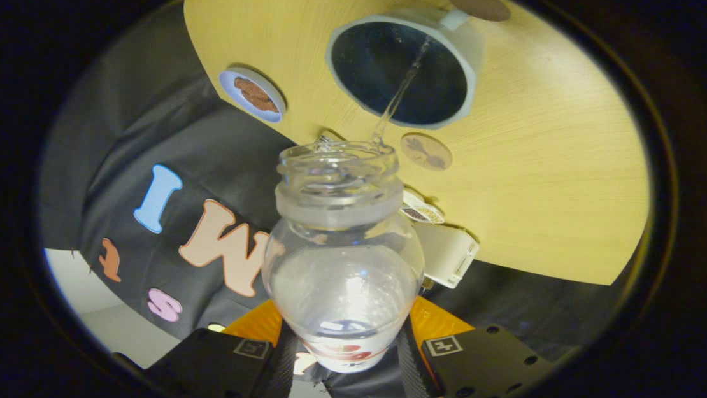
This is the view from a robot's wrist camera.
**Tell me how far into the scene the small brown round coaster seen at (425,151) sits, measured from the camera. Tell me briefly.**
The depth is 28.8 centimeters.

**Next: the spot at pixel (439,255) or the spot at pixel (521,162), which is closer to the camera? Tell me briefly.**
The spot at pixel (521,162) is in front.

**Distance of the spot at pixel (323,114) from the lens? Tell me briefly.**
I'd estimate 37.5 centimeters.

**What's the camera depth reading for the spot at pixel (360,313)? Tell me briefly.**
The camera is 6.8 centimeters from the spot at pixel (360,313).

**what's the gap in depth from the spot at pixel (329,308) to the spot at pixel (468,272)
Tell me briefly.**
Roughly 69.7 centimeters farther from the camera.

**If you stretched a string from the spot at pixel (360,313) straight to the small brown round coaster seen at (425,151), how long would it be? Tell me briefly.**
About 27.6 centimeters apart.

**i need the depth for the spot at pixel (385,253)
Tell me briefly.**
It's roughly 7.4 centimeters from the lens.

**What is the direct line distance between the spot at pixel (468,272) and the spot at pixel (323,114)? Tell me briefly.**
Just about 88.4 centimeters.

